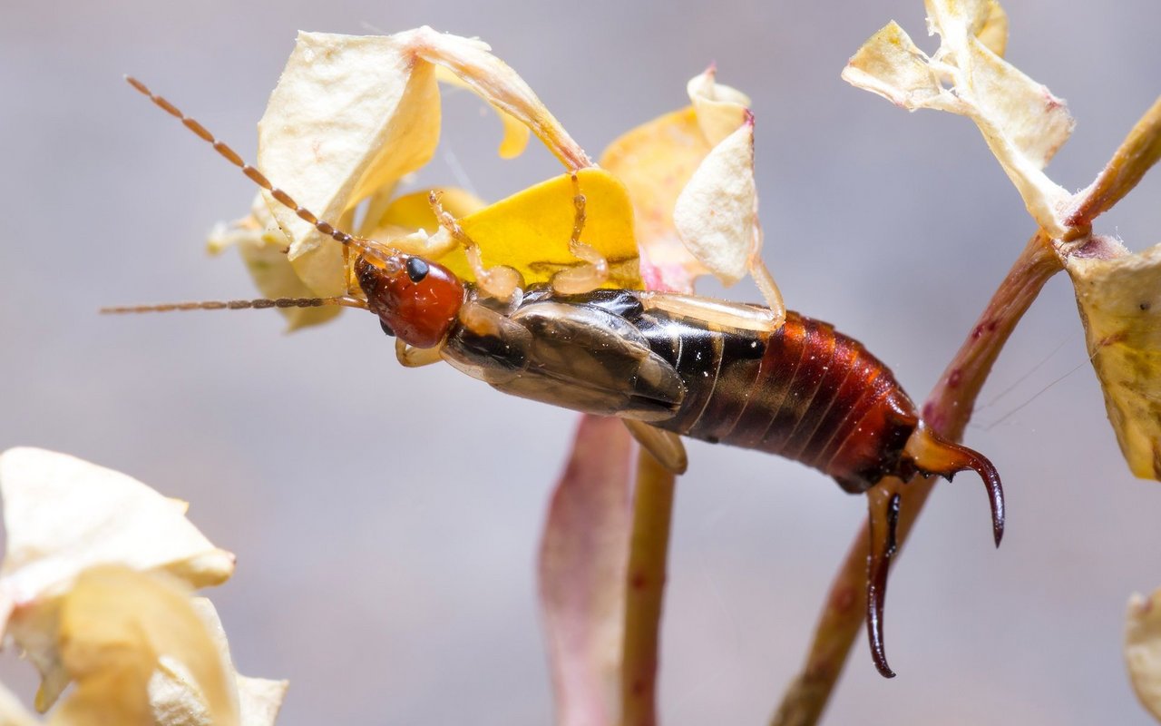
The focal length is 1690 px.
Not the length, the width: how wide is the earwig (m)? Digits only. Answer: 0.003
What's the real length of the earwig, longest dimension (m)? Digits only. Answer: 0.021
